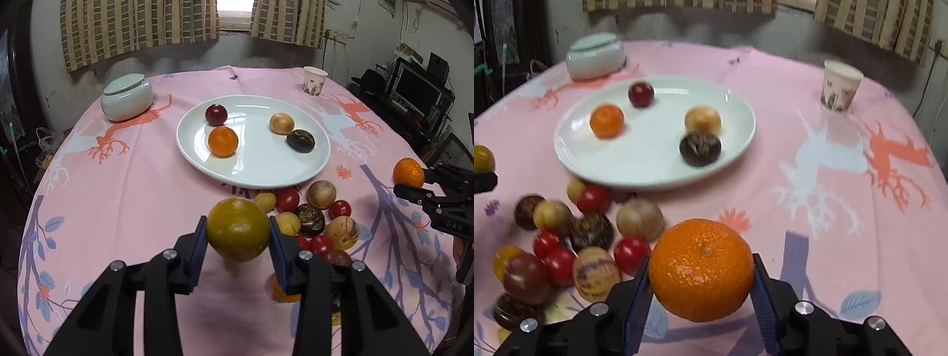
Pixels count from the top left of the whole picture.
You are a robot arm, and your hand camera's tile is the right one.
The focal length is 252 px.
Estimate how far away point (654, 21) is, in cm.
95.4
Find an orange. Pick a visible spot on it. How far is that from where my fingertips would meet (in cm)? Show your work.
Where the fingertips would meet: pixel (705, 266), depth ≈ 12.9 cm
Orange: pixel (701, 269), depth ≈ 9.5 cm
Ahead = object depth − fingertip depth = 9.5 − 12.9 = -3.4 cm
Right of the fingertips ≈ -0.2 cm
Down from the fingertips ≈ -0.9 cm
Total distance = √(ahead² + right² + down²) = √((-3.4)² + (-0.2)² + (-0.9)²) = 3.5 cm
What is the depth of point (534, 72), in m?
1.00
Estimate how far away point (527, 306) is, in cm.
14.2
